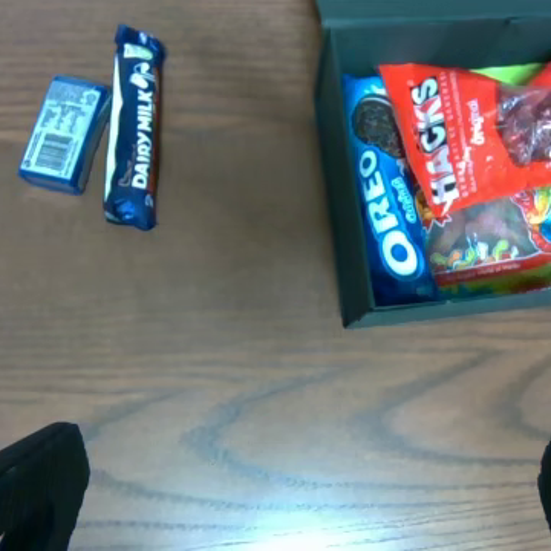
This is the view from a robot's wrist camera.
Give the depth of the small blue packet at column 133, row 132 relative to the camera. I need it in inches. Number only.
13.3
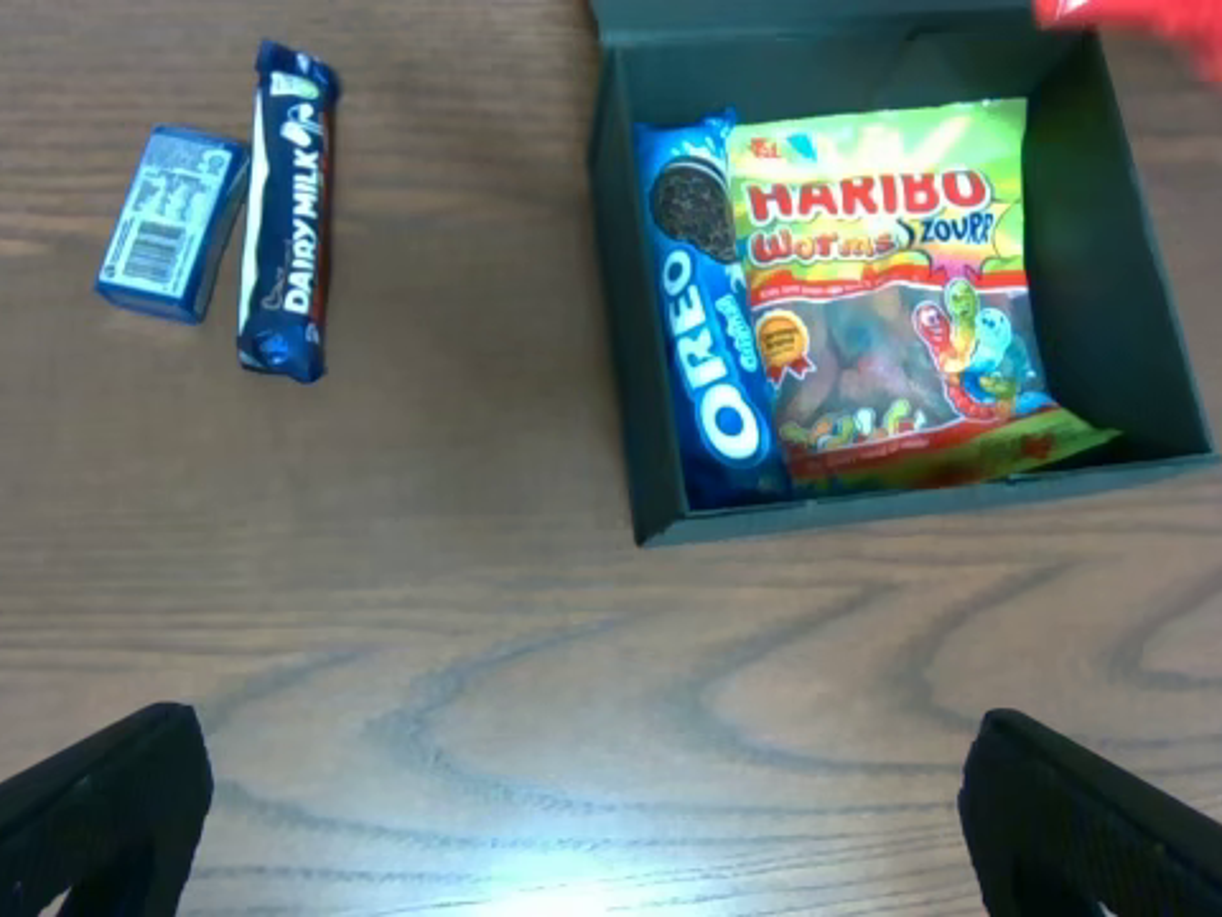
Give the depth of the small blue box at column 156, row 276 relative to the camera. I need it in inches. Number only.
13.1
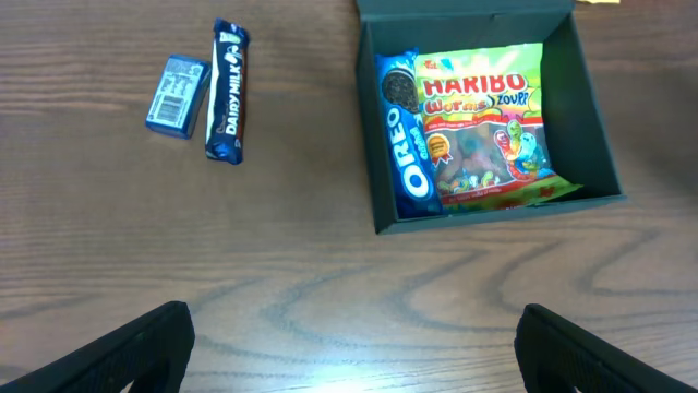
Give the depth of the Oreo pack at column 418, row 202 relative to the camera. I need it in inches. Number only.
12.3
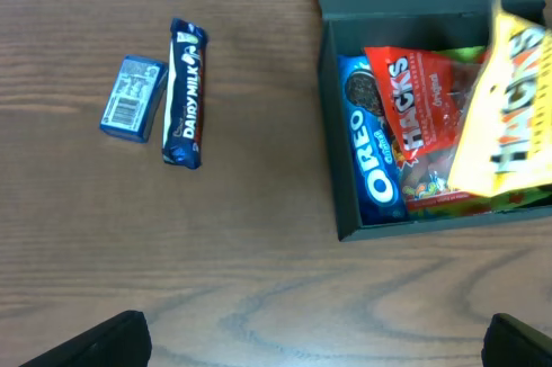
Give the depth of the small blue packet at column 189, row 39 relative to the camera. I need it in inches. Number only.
13.9
